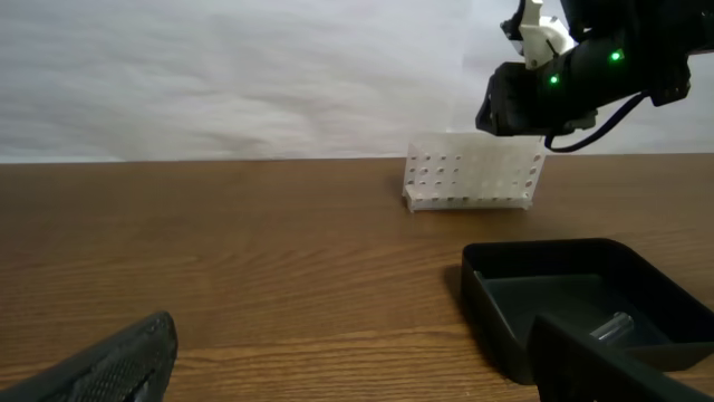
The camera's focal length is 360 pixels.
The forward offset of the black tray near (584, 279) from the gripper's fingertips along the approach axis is 0.254 m.
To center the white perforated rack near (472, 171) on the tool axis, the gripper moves 0.140 m to the right and 0.106 m down.
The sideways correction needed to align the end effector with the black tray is 0.238 m to the right.
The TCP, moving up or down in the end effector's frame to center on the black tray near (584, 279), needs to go 0.174 m down.
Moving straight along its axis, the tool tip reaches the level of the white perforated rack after 0.391 m.
